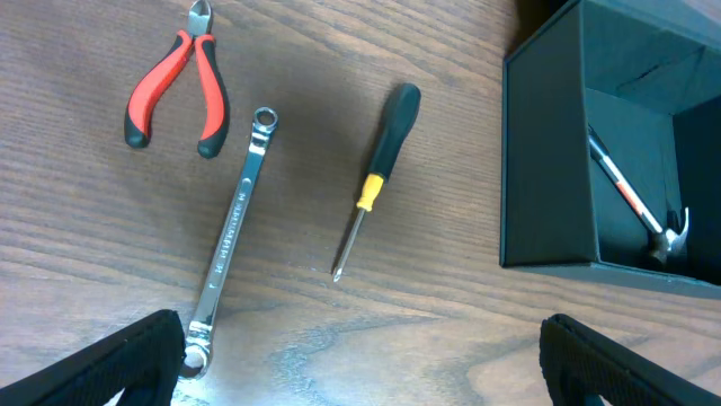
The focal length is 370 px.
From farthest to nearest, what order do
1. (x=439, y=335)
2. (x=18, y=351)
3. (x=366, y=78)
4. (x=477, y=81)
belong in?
(x=477, y=81) → (x=366, y=78) → (x=439, y=335) → (x=18, y=351)

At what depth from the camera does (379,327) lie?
9.36 inches

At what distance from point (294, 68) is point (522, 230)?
0.650ft

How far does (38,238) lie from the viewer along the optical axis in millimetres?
196

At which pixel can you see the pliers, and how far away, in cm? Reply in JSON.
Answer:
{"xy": [212, 102], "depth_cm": 22.8}

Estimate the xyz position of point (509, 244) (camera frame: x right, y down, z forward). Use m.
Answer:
(0.108, 0.030, 0.268)

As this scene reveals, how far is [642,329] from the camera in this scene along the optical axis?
0.298 meters

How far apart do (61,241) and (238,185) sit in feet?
0.321

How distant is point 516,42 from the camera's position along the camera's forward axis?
32.7 centimetres

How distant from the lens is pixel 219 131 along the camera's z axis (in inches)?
8.88

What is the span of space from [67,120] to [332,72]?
0.551 ft

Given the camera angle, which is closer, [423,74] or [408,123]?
[408,123]

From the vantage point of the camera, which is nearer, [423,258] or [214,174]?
[214,174]

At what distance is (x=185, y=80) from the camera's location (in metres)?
0.235

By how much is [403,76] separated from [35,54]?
0.237 meters

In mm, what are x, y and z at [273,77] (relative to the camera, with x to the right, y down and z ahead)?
(-63, -88, 254)

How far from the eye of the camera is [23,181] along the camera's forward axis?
0.654ft

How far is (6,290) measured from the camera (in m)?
0.188
